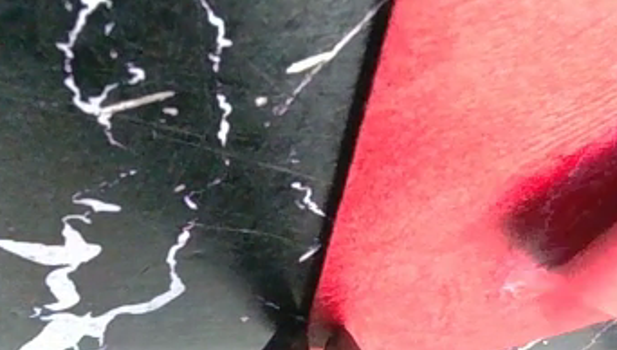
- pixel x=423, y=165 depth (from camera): 11 centimeters.
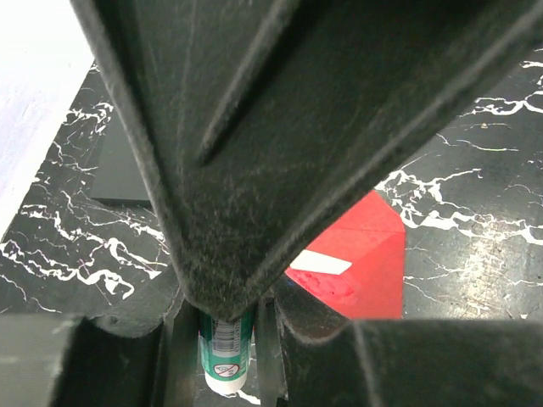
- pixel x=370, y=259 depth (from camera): 37 centimeters.
